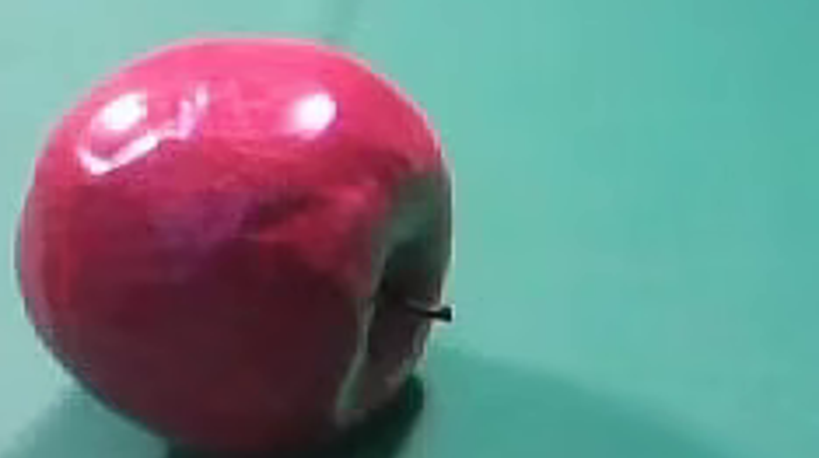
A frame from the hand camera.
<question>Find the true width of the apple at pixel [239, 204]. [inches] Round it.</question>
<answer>3 in.</answer>
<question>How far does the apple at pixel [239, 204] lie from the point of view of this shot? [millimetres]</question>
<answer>301 mm.</answer>
